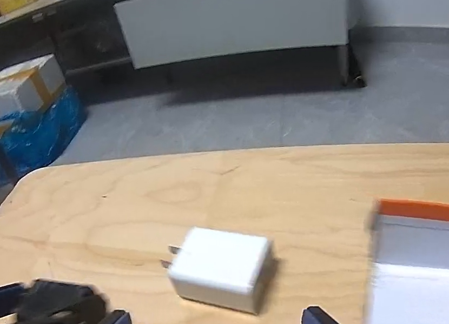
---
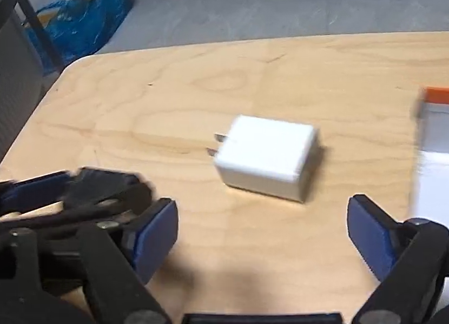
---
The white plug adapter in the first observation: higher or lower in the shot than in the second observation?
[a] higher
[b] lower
b

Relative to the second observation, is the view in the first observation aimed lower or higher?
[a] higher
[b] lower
a

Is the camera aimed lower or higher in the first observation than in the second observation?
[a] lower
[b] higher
b

